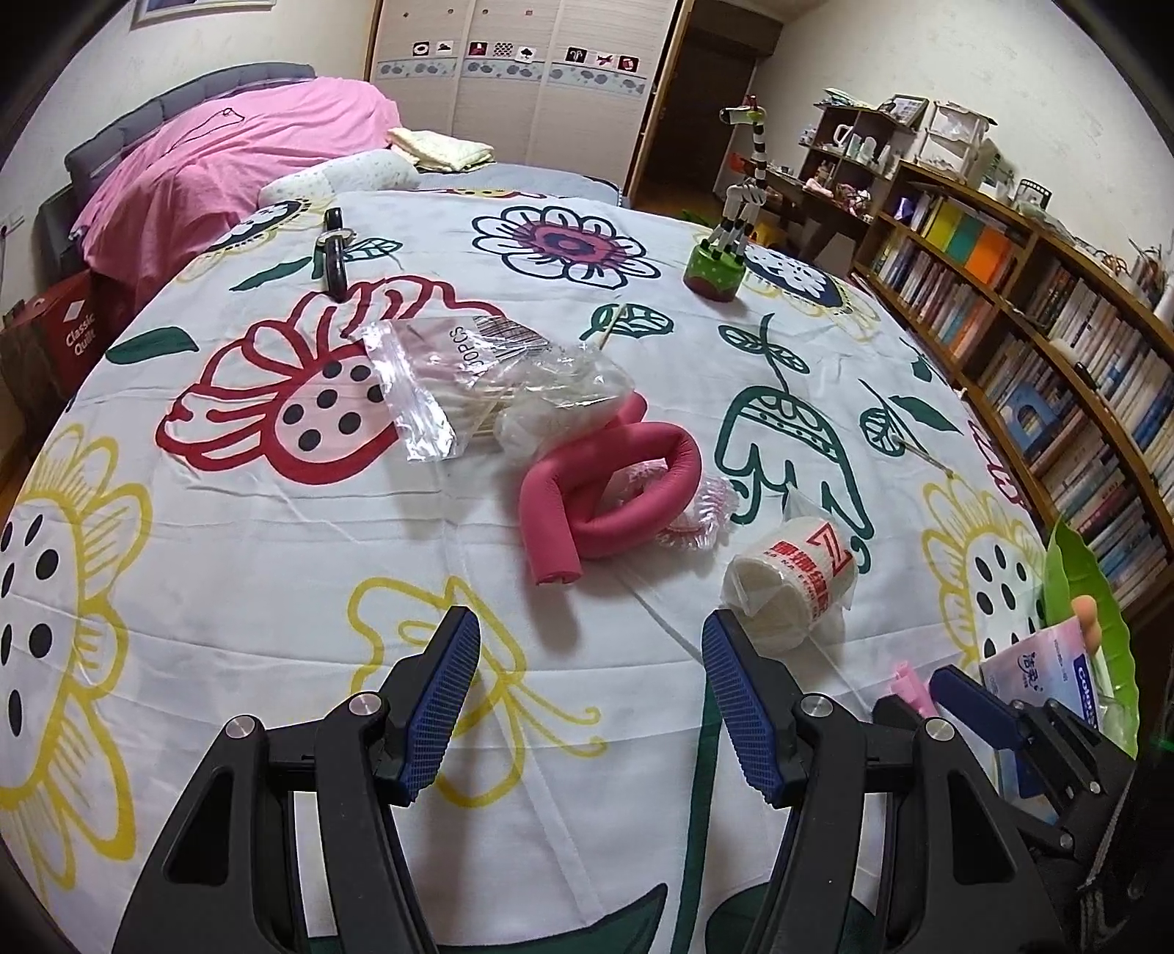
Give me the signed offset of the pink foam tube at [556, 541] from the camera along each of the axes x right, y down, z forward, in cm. -1.0, 1.3, 13.7
